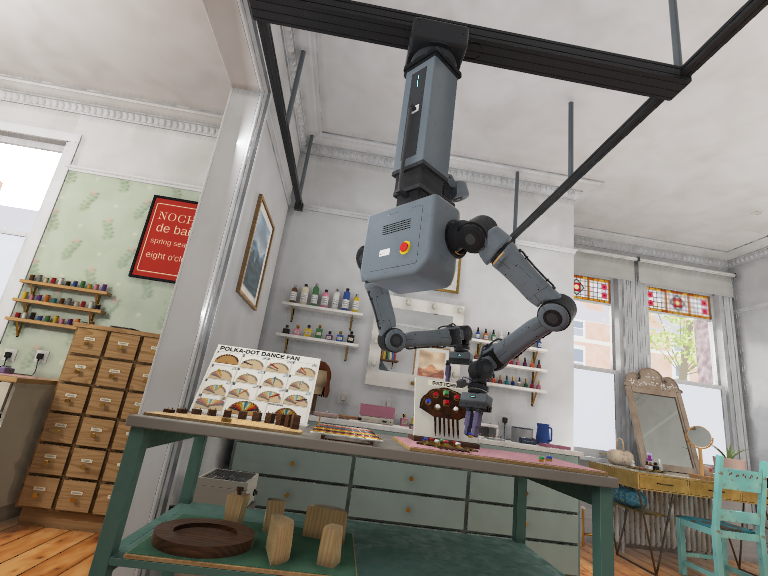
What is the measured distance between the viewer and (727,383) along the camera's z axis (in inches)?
171.17

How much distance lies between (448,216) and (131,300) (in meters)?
2.770

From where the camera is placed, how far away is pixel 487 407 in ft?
4.346

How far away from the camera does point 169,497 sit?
1.728 m

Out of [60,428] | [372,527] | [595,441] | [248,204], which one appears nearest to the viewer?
[372,527]

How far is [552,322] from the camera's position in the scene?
1.222 m

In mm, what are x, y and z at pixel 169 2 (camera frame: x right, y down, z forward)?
(-1290, -1717, 2477)

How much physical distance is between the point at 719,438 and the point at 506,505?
3157mm

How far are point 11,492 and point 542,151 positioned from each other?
428.3 centimetres

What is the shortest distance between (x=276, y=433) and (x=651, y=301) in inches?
189.12

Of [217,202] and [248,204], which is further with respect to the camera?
[248,204]

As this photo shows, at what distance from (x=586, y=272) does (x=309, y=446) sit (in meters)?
4.148

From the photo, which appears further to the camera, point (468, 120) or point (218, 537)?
point (468, 120)

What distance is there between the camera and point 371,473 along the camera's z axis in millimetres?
2521

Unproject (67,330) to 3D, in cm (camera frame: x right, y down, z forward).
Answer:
(-231.1, 31.0, 300.6)

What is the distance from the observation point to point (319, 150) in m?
3.582

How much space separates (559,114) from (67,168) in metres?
3.833

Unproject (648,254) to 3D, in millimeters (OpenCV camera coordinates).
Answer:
(2985, -378, 4647)

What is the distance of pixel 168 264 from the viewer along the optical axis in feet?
10.494

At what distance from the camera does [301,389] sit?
159.7cm

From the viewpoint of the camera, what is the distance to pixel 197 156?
11.429 feet

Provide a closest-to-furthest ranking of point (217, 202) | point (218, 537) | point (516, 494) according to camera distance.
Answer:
point (218, 537) → point (516, 494) → point (217, 202)

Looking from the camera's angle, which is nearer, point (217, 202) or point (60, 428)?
point (217, 202)
